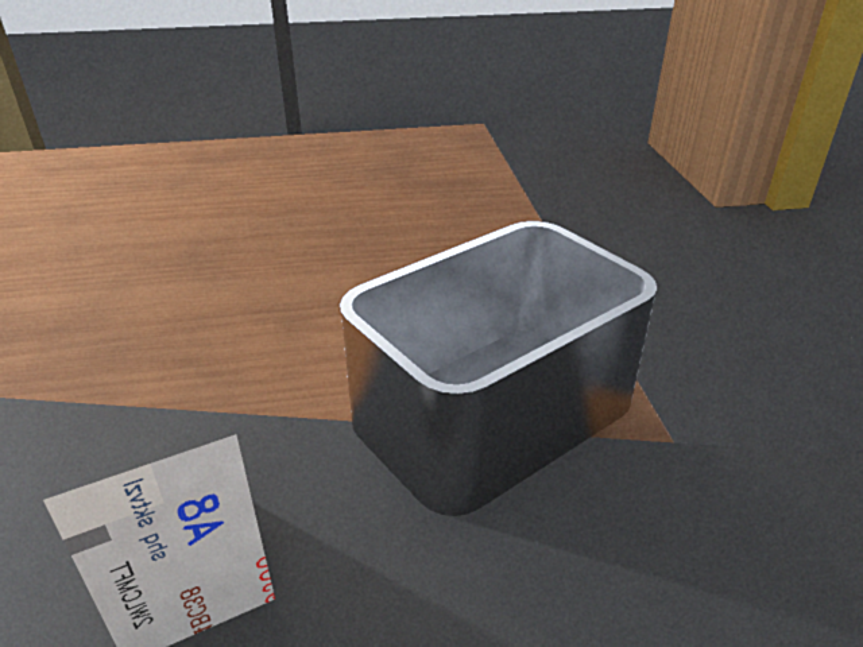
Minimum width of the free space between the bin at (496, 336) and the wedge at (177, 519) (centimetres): 7
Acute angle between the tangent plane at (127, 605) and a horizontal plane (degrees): 90
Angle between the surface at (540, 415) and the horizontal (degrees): 90
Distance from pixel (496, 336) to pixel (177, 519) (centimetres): 24
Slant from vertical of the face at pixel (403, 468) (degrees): 0
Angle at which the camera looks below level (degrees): 36
